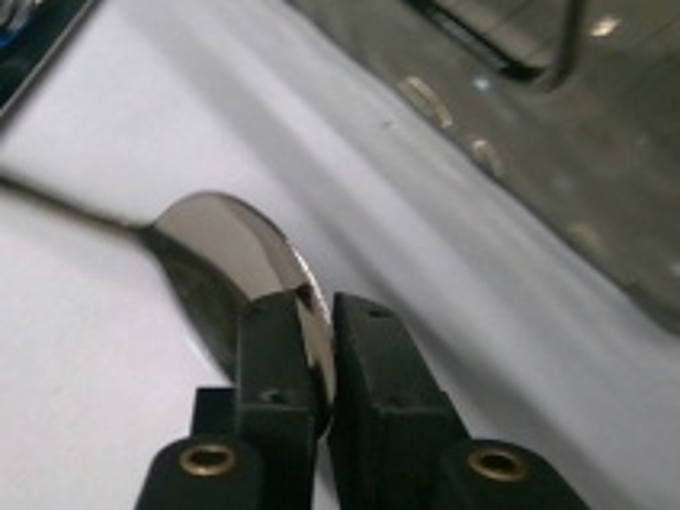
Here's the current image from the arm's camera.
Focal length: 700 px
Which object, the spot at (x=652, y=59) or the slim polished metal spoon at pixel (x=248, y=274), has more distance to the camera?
slim polished metal spoon at pixel (x=248, y=274)
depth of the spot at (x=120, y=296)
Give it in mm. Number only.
132
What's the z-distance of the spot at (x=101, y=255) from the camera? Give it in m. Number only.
0.138
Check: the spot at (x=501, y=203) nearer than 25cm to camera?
Yes.
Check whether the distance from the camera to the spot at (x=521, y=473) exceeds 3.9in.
No.
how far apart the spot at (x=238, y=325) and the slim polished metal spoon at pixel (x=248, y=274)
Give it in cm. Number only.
1.2
